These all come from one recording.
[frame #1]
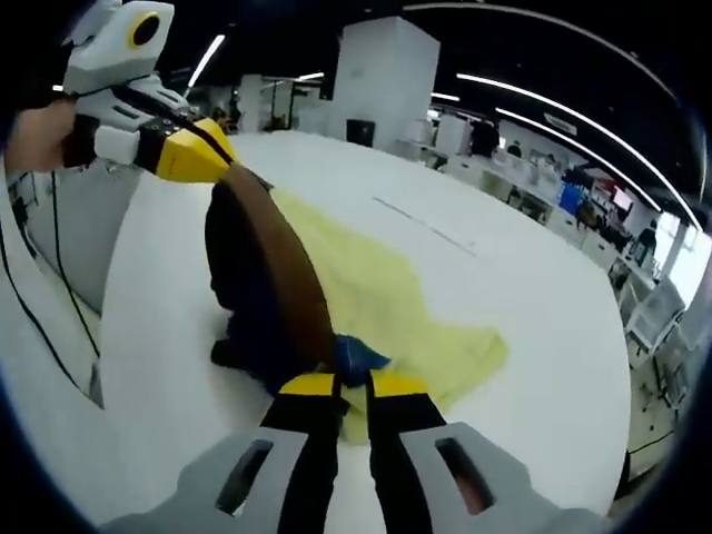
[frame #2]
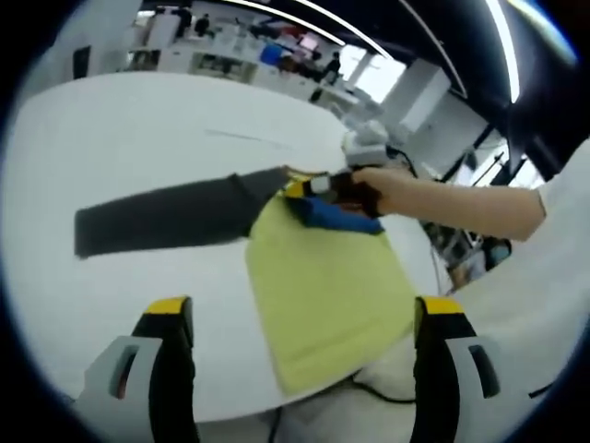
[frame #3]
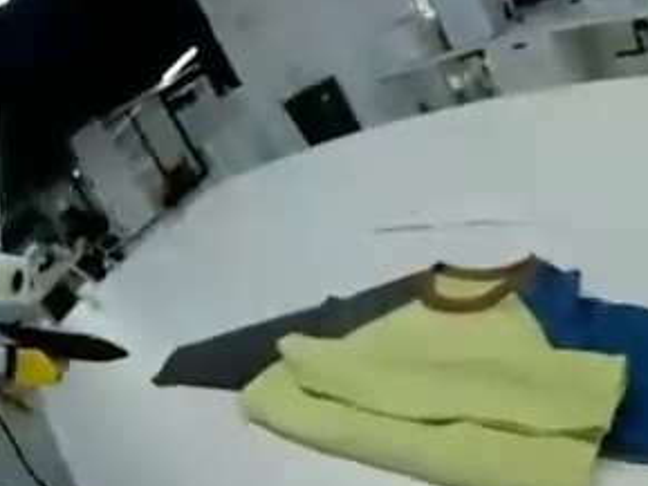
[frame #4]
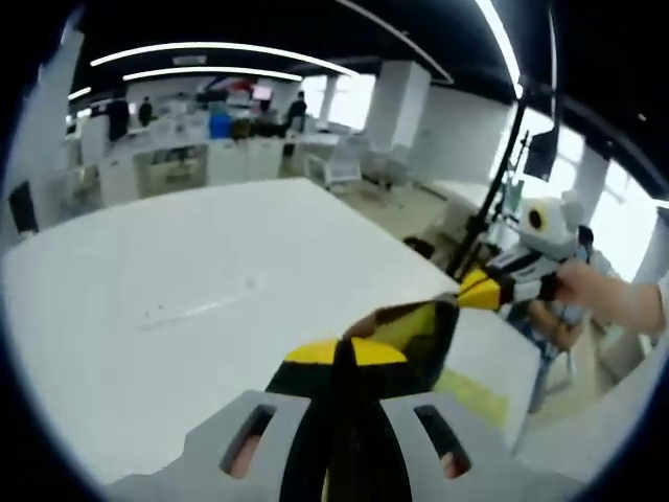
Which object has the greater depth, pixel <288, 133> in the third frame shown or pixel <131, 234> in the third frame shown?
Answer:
pixel <131, 234> in the third frame shown
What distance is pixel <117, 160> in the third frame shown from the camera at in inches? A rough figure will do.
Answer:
227 inches
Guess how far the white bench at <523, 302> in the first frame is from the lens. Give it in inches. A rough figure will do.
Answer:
12 inches
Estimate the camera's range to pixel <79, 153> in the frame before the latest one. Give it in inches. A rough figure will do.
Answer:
216 inches
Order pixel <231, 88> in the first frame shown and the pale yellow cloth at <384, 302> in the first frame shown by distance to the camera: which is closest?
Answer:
the pale yellow cloth at <384, 302> in the first frame shown
